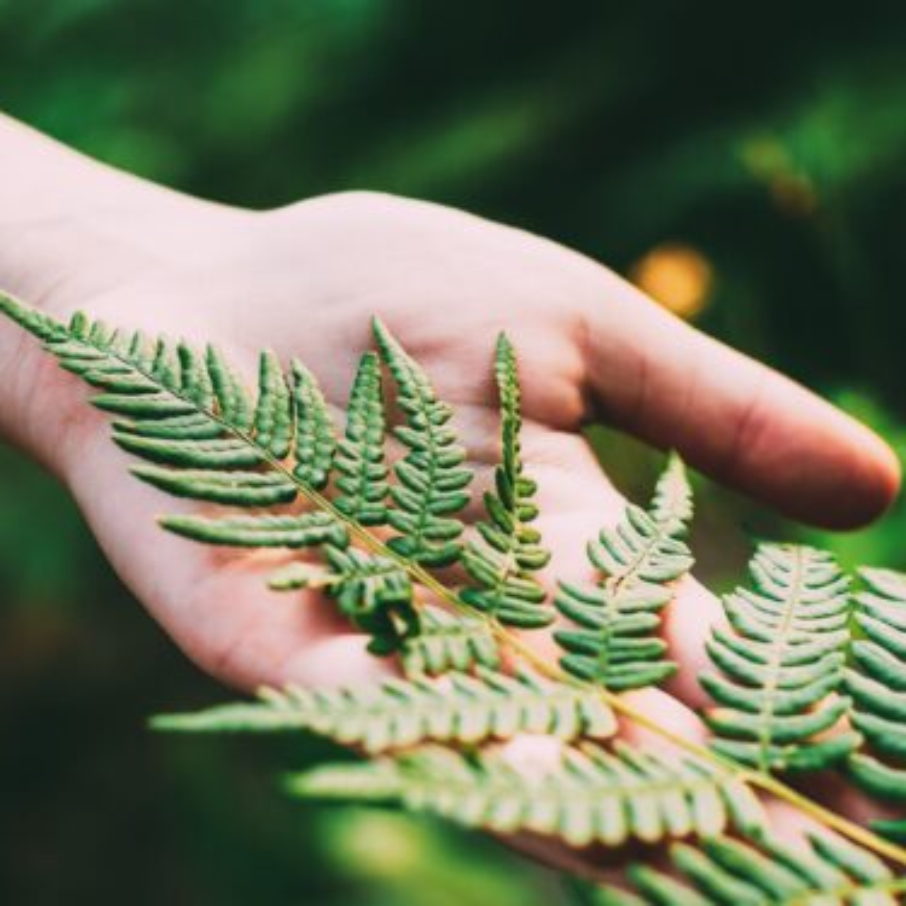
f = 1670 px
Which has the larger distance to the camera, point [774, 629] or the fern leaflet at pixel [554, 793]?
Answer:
point [774, 629]
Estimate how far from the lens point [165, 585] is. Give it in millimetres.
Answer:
394
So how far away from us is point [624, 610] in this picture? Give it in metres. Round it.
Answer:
0.32
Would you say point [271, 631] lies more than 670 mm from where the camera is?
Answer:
No
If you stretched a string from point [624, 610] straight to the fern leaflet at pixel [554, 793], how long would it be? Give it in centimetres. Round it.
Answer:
5
